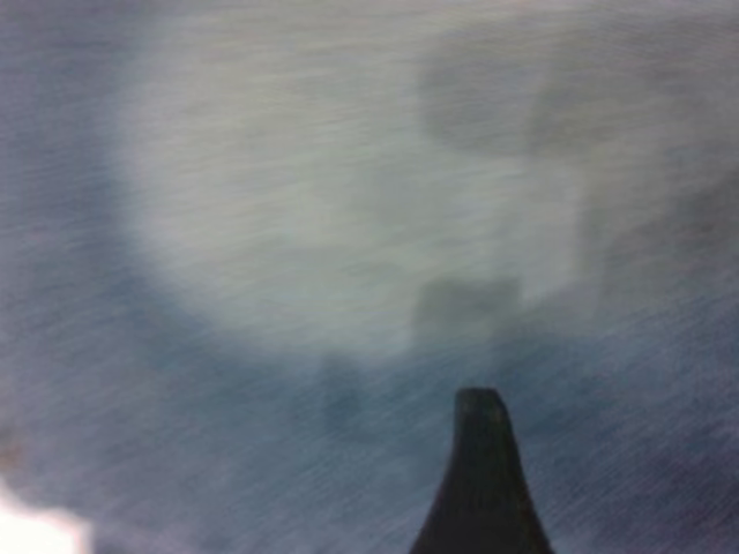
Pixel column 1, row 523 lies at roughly 0.238 m from the camera.
